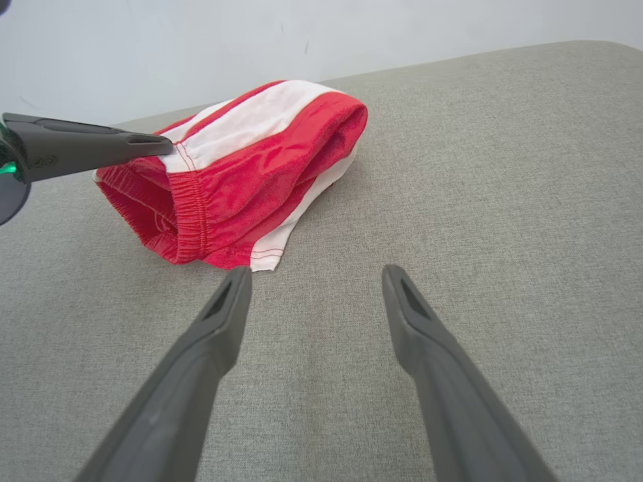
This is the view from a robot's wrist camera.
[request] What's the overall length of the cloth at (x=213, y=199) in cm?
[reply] about 18.8 cm
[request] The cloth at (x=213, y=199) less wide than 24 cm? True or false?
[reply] true
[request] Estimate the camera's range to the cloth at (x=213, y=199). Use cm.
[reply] about 21.2 cm
